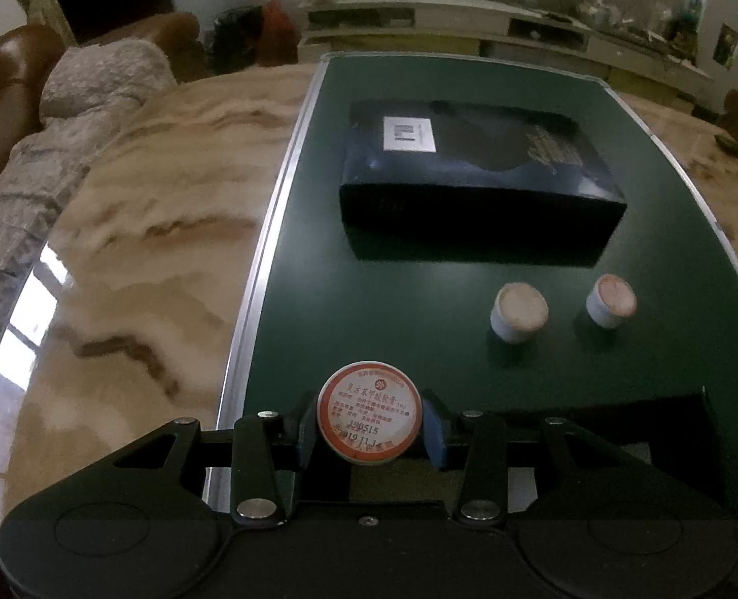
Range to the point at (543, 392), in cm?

23.9 centimeters

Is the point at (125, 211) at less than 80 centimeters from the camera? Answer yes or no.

yes

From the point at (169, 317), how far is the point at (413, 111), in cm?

30.9 centimeters

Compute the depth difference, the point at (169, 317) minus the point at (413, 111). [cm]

-6.3 centimeters

